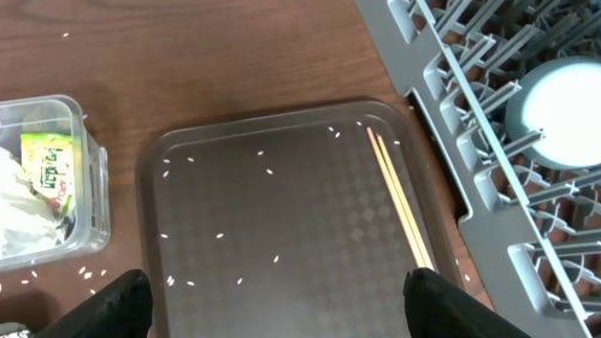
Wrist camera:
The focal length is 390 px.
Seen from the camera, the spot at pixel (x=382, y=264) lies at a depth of 16.0 inches.
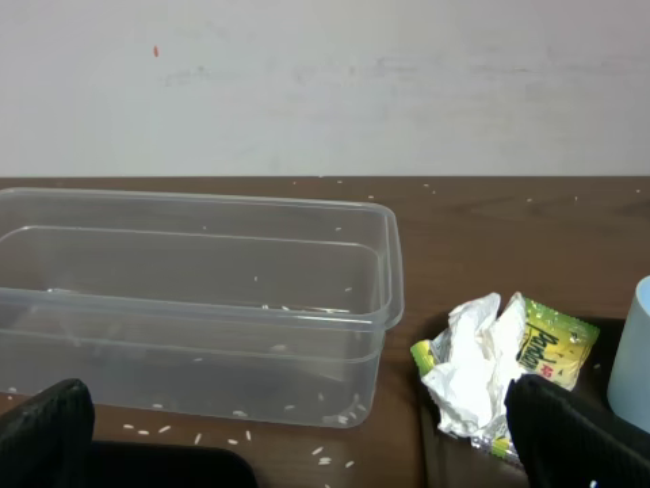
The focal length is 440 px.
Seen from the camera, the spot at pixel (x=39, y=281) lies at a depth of 14.6 inches.
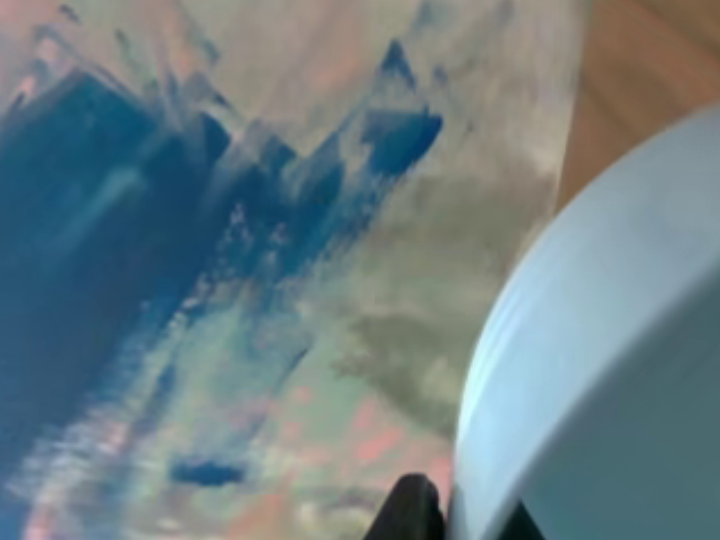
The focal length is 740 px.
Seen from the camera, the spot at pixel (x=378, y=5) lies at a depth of 17.1 inches.
